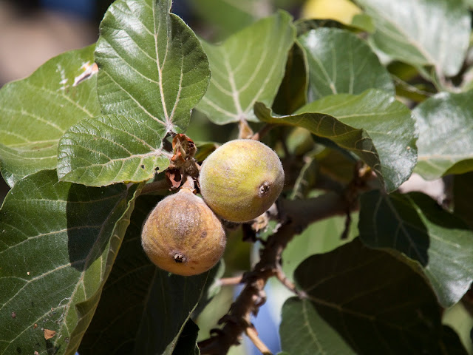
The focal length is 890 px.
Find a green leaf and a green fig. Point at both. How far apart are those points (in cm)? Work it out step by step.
Green leaf: at (361, 130), depth: about 34.1 cm
Green fig: at (241, 180), depth: about 31.6 cm
Offset in the image plane: about 5.0 cm
Depth offset = 34.1 - 31.6 = 2.5 cm
Straight-line distance = sqrt(offset in the image plane^2 + depth offset^2) = sqrt(5.0^2 + 2.5^2) = 5.6 cm
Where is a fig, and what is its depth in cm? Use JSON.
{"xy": [183, 234], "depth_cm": 31.2}
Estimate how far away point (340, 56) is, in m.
0.423
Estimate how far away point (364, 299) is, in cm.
40.7
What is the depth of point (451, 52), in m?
0.494
